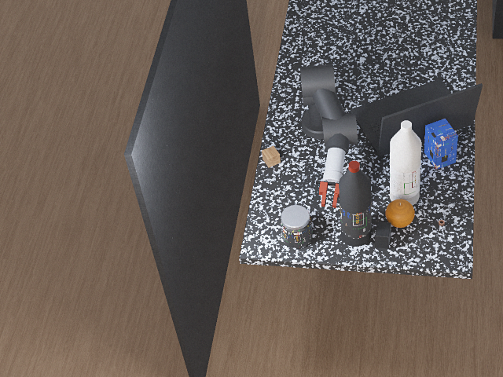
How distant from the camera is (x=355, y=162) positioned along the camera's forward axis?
272.7 cm

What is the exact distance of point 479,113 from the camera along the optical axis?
173.97 inches

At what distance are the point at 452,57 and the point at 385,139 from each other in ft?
1.681

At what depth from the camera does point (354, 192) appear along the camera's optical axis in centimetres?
275.2

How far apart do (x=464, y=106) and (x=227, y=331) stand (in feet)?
4.324

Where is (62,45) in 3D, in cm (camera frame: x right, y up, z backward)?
(-92.9, 70.5, -498.2)

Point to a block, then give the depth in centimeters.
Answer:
(383, 235), 288.1 centimeters

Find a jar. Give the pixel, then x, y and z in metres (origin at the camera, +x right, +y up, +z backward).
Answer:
(296, 226), at (0.128, -0.108, -2.874)

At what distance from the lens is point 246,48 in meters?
4.173

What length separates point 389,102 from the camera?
3273 millimetres

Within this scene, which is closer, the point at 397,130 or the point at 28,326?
the point at 397,130

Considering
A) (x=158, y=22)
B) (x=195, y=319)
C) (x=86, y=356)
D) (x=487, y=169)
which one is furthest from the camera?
(x=158, y=22)

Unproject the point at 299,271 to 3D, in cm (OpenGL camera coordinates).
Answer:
(19.0, -32.5, -397.7)

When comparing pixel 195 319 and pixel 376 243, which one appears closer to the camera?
pixel 376 243

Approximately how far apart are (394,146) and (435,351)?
114.0cm

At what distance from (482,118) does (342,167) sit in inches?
63.99

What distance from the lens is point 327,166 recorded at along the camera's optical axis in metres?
2.964

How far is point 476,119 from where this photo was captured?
439.7cm

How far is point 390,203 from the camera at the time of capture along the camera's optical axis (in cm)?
293.9
